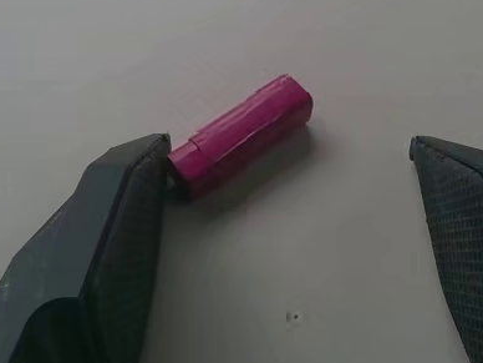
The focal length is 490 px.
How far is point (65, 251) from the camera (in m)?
0.063
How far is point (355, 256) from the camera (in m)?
0.094
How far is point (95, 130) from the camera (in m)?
0.109
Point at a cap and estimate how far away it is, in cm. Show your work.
Pixel: (244, 135)
Edge pixels: (176, 180), (305, 90)
Apparent size = √((305 - 176)² + (180 - 90)²) = 157 px
Physical size ≈ 3.2 cm
Depth = focal length × physical size / apparent size = 490 × 3.2 / 157 = 10.0 cm
